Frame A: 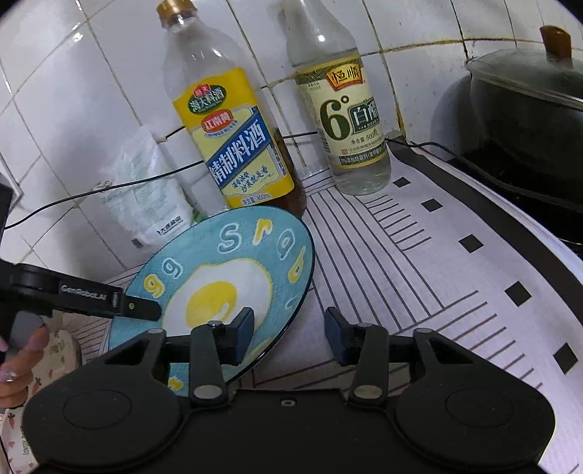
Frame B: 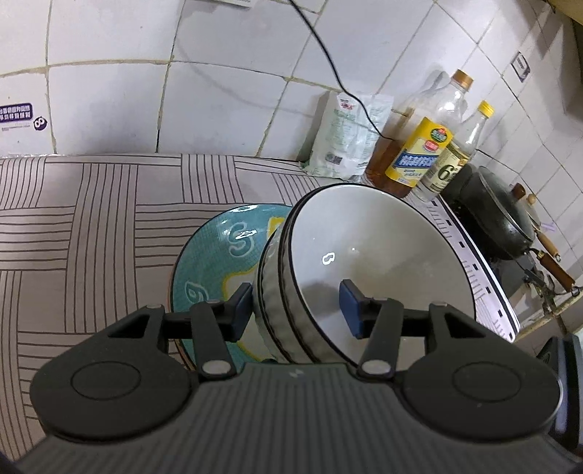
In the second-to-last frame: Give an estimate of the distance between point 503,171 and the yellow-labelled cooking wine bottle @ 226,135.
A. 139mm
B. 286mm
B.
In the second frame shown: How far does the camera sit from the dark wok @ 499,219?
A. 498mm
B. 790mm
A.
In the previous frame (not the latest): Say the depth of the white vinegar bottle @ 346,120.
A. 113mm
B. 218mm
B.
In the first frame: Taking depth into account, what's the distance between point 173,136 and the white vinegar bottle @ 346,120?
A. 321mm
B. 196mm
B.
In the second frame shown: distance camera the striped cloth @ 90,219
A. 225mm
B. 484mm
A.
